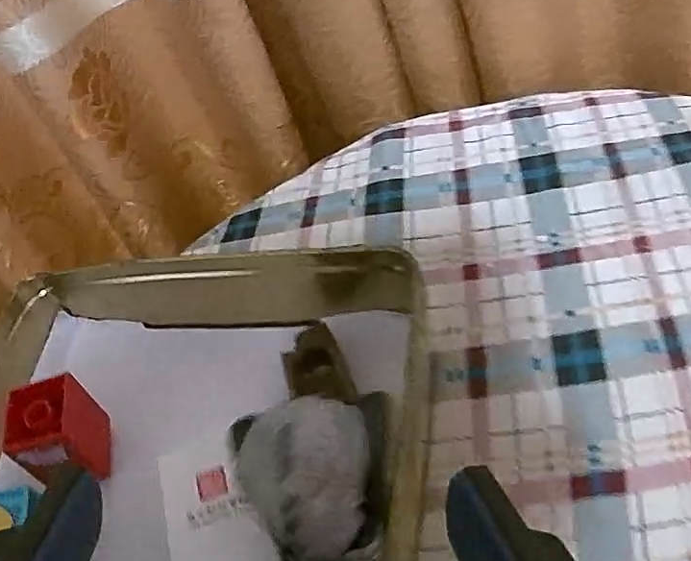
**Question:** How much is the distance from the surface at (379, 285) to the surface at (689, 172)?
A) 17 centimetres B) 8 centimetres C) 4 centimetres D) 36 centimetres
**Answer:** A) 17 centimetres

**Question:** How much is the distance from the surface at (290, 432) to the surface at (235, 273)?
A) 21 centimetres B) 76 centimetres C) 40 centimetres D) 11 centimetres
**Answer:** D) 11 centimetres

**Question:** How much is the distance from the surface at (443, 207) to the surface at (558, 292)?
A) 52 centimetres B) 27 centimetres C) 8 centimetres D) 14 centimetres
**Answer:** C) 8 centimetres

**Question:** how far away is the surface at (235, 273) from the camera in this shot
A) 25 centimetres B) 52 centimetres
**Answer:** A) 25 centimetres

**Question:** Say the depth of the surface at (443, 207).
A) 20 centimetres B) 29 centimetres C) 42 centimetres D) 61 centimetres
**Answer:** B) 29 centimetres

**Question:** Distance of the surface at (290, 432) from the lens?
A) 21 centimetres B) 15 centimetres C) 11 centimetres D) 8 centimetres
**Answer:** B) 15 centimetres

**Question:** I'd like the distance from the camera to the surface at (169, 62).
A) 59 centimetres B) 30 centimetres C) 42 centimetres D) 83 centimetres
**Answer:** C) 42 centimetres

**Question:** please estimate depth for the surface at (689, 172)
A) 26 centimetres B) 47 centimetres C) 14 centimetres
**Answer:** A) 26 centimetres

